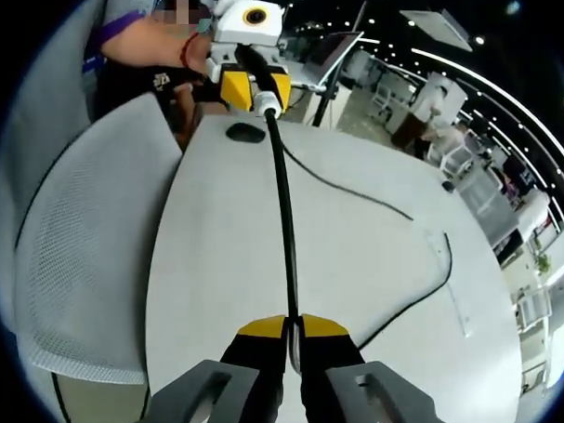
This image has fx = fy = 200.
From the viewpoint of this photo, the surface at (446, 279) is 0.324 metres away.
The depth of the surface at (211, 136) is 0.455 metres.
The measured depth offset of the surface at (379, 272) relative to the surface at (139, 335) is 0.130 metres.
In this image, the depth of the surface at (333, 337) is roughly 0.076 metres.
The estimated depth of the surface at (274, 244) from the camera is 0.292 metres.
